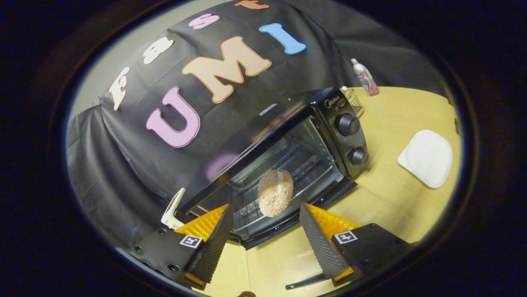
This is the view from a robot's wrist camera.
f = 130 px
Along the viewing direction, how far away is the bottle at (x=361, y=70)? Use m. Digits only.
0.300

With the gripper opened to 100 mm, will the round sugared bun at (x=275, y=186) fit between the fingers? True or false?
true

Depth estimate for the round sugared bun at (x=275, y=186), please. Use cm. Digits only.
17.9

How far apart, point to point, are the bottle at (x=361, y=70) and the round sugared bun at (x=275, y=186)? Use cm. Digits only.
53.2

